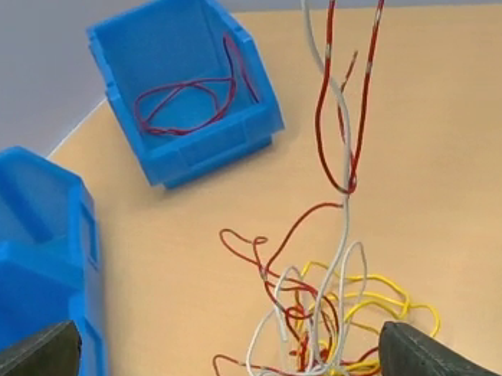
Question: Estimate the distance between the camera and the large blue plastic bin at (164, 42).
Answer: Roughly 70.8 centimetres.

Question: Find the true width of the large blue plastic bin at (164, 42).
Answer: Roughly 15.1 centimetres.

